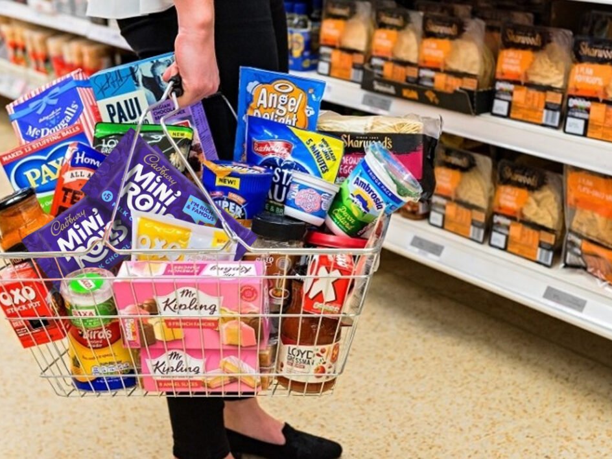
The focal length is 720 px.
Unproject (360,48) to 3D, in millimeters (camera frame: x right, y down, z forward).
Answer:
(167, -556, 2218)

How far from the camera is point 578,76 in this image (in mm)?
1698

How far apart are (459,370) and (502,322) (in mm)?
304

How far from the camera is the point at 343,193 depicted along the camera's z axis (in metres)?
0.98

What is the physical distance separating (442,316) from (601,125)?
75cm

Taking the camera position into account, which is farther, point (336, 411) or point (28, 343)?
point (336, 411)

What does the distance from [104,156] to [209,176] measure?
159mm

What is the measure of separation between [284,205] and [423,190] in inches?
7.9

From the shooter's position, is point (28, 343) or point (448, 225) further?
point (448, 225)

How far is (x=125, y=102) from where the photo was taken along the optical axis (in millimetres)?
1113

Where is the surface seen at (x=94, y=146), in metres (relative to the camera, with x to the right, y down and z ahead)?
(-0.31, -0.12, 1.04)

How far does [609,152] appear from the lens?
164 centimetres

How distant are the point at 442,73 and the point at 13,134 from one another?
2.73 metres

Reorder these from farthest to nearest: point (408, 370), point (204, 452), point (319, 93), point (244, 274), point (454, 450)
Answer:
point (408, 370), point (454, 450), point (204, 452), point (319, 93), point (244, 274)

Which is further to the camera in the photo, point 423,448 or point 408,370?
point 408,370

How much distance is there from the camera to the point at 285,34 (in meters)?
1.39

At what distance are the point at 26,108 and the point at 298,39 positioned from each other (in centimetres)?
136

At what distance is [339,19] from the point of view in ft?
7.40

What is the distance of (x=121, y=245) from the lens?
964mm

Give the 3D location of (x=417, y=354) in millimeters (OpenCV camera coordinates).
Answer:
(306, 341, 1969)

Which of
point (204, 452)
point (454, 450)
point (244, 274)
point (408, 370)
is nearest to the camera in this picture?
point (244, 274)

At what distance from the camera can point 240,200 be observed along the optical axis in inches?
39.9

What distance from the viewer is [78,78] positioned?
118cm
